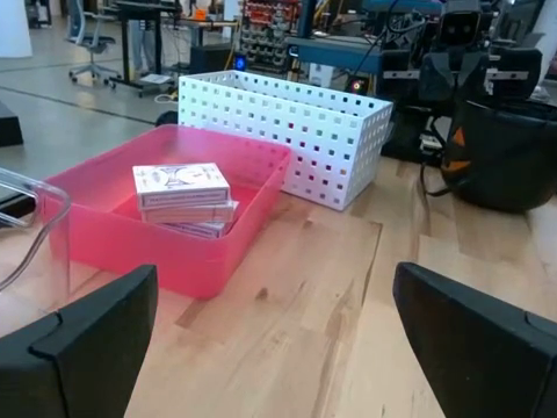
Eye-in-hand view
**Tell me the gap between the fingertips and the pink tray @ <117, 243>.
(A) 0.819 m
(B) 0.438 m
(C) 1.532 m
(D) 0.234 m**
D

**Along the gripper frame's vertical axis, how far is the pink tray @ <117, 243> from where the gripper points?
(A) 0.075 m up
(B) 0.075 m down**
B

